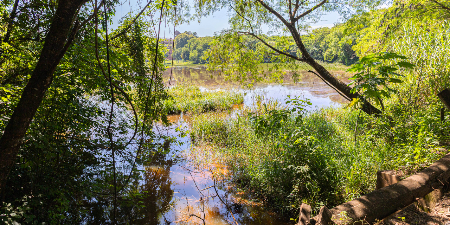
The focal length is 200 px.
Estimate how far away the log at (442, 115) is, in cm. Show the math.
Opposite edges: (442, 107), (442, 121)
True size ≈ 22.1 cm
Size in the image = 121 - 107 = 14 px
Depth = focal length · true size / size in the image = 200 · 22.1 / 14 = 315.7 cm
